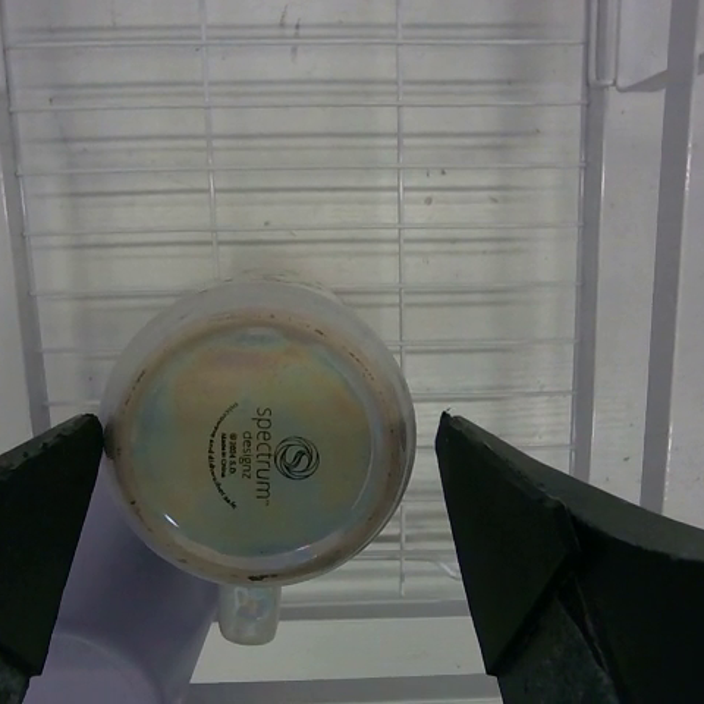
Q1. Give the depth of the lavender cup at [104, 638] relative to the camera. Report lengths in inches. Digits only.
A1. 5.8

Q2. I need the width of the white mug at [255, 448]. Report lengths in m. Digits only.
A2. 0.085

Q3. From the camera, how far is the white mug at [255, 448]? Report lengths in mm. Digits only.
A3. 155

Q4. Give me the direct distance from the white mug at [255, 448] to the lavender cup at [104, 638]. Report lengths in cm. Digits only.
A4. 6.3

